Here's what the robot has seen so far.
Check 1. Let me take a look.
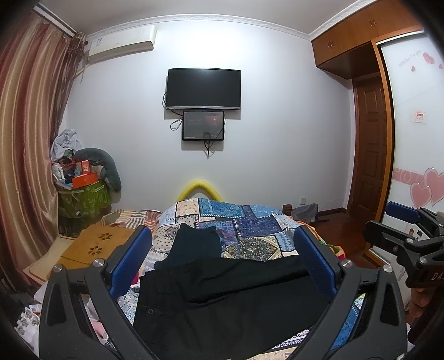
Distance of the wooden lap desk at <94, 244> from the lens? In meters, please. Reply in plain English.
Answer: The picture puts the wooden lap desk at <94, 244> at a depth of 0.61 m.
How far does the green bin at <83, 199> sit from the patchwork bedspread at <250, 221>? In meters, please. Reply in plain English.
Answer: distance from the patchwork bedspread at <250, 221> to the green bin at <83, 199> is roughly 1.39 m
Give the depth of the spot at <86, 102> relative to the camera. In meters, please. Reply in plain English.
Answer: The camera sees the spot at <86, 102> at a depth of 1.33 m.
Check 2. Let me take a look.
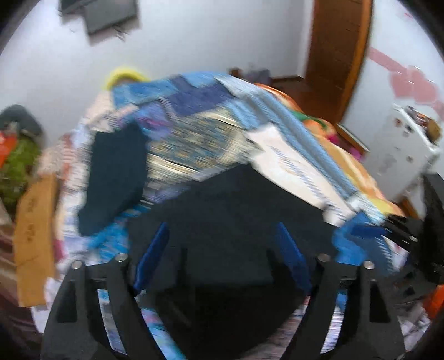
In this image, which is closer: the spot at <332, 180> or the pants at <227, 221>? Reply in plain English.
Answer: In this photo, of the spot at <332, 180> and the pants at <227, 221>, the one closer to the camera is the pants at <227, 221>.
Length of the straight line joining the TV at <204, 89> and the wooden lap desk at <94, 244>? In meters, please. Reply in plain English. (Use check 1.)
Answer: Taking depth into account, the TV at <204, 89> and the wooden lap desk at <94, 244> are 1.52 m apart.
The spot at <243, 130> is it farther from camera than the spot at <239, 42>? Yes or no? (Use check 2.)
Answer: no
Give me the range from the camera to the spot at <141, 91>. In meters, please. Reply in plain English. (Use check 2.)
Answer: The camera is separated from the spot at <141, 91> by 0.56 m.
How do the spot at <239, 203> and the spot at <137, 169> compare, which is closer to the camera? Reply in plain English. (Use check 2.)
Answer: Comparing the spot at <239, 203> and the spot at <137, 169>, the smaller distance from the camera belongs to the spot at <239, 203>.
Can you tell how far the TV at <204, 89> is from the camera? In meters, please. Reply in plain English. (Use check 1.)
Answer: The TV at <204, 89> is at a depth of 1.46 m.
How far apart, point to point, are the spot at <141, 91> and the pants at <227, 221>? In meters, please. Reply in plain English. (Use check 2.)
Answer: The 3D distance between the spot at <141, 91> and the pants at <227, 221> comes to 0.62 m.
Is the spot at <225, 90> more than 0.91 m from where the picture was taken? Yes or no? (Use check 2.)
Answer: no
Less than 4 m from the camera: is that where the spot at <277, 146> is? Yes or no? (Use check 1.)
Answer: yes
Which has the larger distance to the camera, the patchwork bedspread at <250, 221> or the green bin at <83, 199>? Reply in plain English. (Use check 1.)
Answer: From the camera's viewpoint, the farther of the patchwork bedspread at <250, 221> and the green bin at <83, 199> is the green bin.
